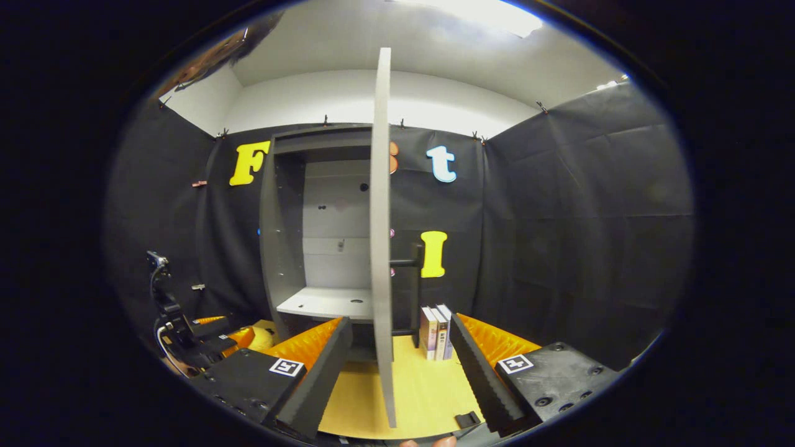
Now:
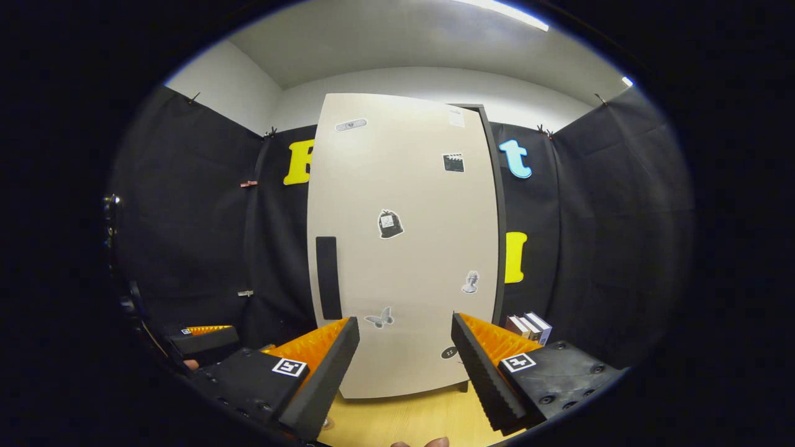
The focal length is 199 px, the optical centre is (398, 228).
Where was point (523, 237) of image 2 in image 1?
[443, 236]
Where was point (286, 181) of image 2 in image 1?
[231, 182]
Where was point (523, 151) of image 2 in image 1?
[450, 157]
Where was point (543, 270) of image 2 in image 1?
[465, 266]
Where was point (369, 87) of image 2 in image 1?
[316, 92]
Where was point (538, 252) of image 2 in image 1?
[459, 250]
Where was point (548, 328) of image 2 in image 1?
[453, 318]
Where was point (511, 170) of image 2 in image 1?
[435, 174]
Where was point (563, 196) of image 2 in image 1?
[488, 199]
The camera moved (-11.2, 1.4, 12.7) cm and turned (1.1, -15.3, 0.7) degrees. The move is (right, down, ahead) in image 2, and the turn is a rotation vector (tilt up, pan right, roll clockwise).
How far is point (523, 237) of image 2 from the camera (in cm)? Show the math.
In image 1: (443, 236)
Lens distortion: too large to triangulate
Estimated depth ≈ 94.4 cm
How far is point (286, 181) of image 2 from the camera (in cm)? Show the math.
In image 1: (231, 182)
Lens distortion: too large to triangulate
Estimated depth ≈ 94.6 cm
